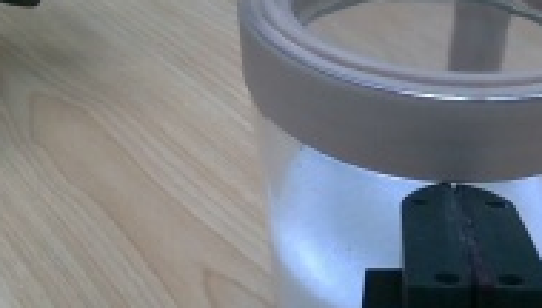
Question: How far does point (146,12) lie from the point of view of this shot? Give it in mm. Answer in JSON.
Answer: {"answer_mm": 332}

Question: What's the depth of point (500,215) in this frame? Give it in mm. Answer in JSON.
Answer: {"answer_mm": 93}

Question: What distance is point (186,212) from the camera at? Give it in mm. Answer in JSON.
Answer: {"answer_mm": 212}

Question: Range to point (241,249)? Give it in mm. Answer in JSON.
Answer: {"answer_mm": 196}

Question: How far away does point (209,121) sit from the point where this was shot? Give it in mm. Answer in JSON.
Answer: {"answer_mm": 253}

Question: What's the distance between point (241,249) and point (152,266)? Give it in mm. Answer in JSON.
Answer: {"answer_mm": 26}

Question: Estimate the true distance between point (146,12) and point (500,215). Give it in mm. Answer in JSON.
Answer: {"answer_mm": 268}

